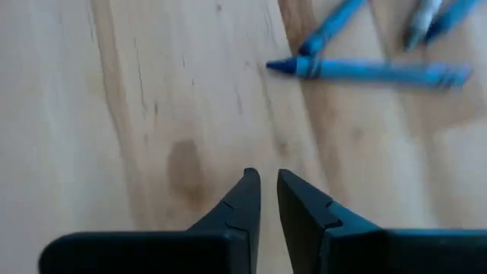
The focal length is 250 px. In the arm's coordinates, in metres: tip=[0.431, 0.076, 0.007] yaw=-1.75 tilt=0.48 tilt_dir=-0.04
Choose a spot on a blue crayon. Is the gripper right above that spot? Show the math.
Blue crayon: at (365, 70)
Going straight down, the gripper lands at: (271, 177)
Gap right in the image ≈ 0.046 m
Gap up in the image ≈ 0.052 m
Image right, in the arm's axes = (cos(yaw), sin(yaw)) = (cos(-1.75), sin(-1.75)) = (-0.178, -0.984)
Image up, in the arm's axes = (-sin(yaw), cos(yaw)) = (0.984, -0.178)
Move = gap right * image right + gap up * image up = 0.046 * (-0.178, -0.984) + 0.052 * (0.984, -0.178) = (0.043, -0.055) m
New position = tip + move = (0.431, 0.076) + (0.043, -0.055) = (0.474, 0.021) m
Length of the move = sqrt(0.043^2 + (-0.055)^2) = 0.070 m
Lined up (within 0.02 m)? 0.070 >= 0.02, so no
